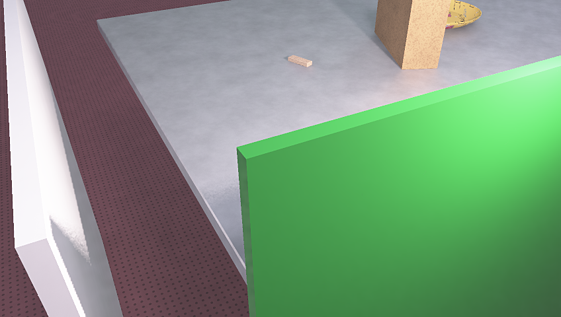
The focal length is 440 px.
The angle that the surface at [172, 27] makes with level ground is 0°.
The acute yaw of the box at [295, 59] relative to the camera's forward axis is 48°.
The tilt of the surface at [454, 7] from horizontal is 35°.
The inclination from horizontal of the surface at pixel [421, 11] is 90°.
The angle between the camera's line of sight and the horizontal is 35°.
